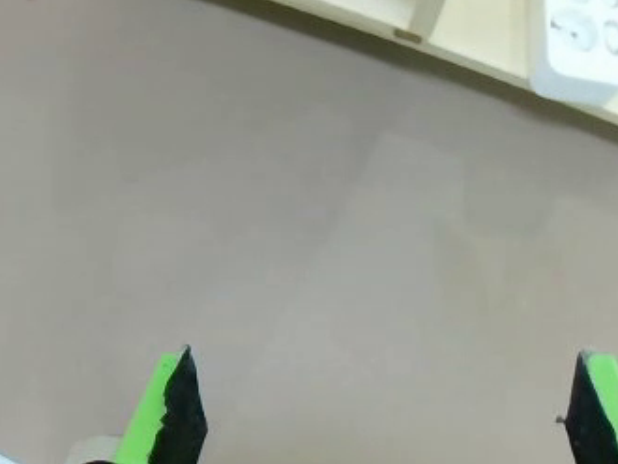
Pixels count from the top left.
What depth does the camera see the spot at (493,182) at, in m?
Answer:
I'd estimate 0.525 metres.
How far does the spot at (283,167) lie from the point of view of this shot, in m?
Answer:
Approximately 0.522 metres.
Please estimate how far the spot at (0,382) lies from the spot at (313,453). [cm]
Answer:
Just about 24.2 centimetres.
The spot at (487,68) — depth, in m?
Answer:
About 0.495 metres from the camera.
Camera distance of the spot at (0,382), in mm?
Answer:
Roughly 477 millimetres.
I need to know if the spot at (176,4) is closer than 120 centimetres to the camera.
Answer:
yes
